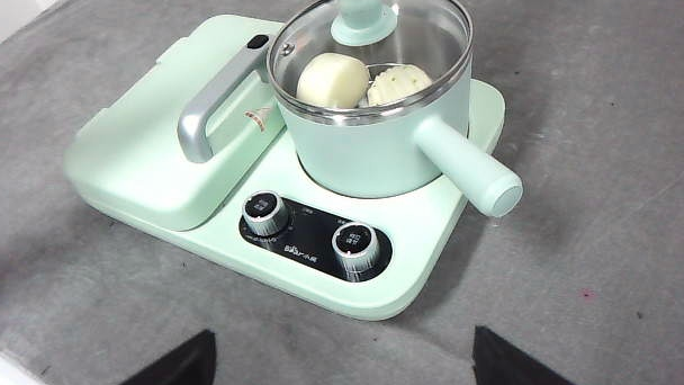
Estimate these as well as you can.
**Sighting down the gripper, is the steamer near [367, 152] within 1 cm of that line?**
No

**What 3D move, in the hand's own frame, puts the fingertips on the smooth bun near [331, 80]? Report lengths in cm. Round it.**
1 left, 3 up and 31 forward

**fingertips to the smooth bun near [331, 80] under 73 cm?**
Yes

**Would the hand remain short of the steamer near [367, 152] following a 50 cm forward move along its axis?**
No

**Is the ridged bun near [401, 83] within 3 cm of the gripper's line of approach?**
No

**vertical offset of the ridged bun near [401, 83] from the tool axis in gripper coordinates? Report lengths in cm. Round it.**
3 up

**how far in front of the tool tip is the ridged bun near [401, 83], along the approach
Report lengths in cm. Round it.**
30

